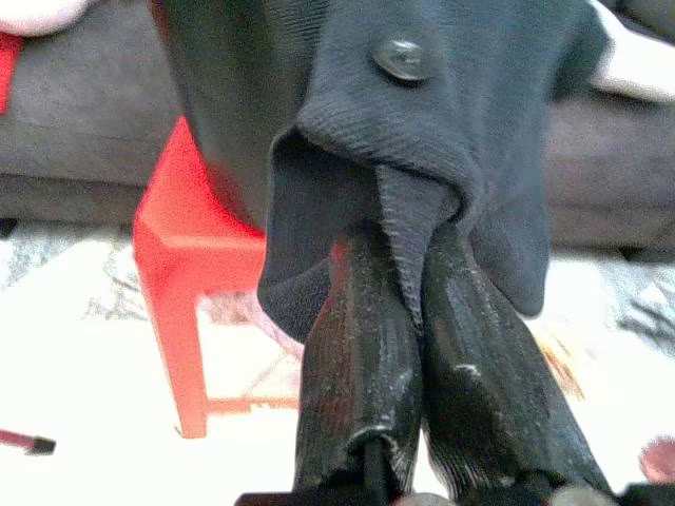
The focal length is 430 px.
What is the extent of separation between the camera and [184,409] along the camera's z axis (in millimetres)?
604

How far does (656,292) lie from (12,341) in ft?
4.332

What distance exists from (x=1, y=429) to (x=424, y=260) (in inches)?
29.79

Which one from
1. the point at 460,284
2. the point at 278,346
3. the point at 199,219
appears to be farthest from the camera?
the point at 278,346

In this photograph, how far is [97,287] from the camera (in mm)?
853

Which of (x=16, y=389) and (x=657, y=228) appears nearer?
(x=16, y=389)

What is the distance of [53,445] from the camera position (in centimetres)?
64.3

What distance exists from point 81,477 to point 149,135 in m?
0.520

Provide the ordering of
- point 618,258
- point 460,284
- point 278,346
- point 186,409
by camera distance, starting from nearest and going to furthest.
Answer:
point 460,284 → point 186,409 → point 278,346 → point 618,258

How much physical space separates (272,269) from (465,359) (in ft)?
0.243

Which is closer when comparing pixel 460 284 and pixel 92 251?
pixel 460 284

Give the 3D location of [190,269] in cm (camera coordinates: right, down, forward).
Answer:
(-14.8, 2.4, 42.5)

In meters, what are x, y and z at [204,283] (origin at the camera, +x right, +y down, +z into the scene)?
(-0.139, 0.039, 0.437)

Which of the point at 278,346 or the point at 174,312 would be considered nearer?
the point at 174,312

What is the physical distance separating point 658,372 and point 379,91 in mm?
1013

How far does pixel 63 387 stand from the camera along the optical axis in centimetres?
70.8

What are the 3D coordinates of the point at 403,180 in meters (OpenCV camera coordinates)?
(0.011, -0.011, 0.071)

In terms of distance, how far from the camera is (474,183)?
77 mm

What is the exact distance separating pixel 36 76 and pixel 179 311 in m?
0.460

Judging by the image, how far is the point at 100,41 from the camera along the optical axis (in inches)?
26.12

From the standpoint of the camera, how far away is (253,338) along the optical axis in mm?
796

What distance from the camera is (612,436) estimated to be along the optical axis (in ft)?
2.421

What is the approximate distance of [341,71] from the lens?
3.05 inches
